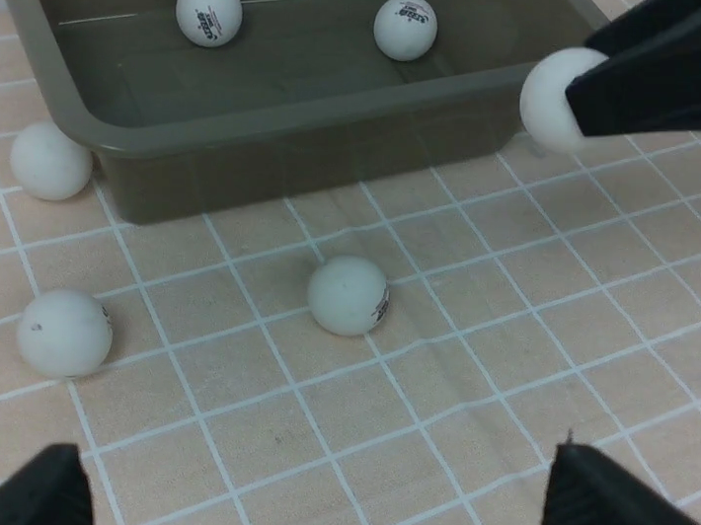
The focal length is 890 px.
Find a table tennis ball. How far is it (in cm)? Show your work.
Position in the image: (546, 98)
Edge pixels: (546, 147), (571, 47)
Size in the image = √((571 - 546)² + (147 - 47)²) = 103 px
Real size ≈ 3.8 cm
Depth = focal length × real size / size in the image = 890 × 3.8 / 103 = 32.8 cm
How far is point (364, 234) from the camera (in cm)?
49.0
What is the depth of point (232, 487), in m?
0.385
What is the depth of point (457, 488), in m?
0.405
